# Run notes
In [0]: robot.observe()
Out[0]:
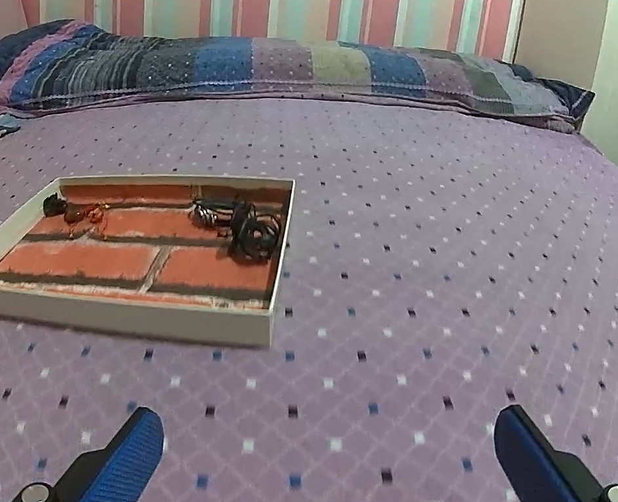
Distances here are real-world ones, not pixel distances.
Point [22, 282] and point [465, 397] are 42.0 centimetres apart.
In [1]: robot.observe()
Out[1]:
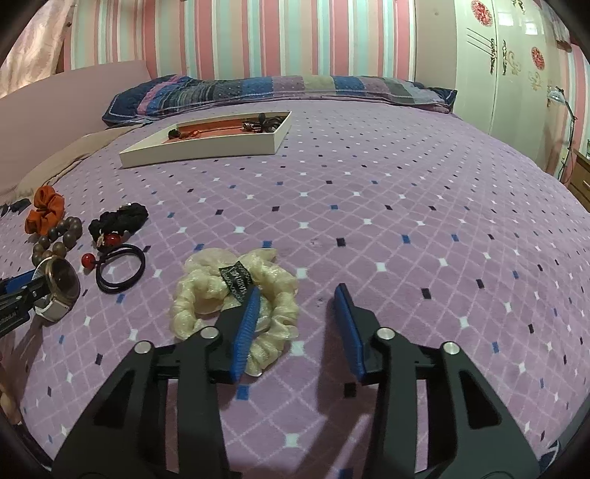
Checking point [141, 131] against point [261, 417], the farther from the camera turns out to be point [141, 131].
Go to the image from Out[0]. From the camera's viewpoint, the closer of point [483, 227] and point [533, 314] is point [533, 314].
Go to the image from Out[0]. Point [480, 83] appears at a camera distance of 115.5 centimetres.
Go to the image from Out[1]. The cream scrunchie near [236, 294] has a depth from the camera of 11.4 centimetres.
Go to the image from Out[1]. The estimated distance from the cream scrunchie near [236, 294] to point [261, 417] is 6.7 centimetres.
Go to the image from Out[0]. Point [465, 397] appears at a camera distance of 26.1 centimetres.
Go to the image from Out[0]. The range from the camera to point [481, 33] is 154.9 centimetres.
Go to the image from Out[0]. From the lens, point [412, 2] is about 148.0 centimetres away.
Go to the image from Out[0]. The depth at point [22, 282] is 33.8 centimetres.
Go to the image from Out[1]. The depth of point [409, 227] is 18.1 centimetres.
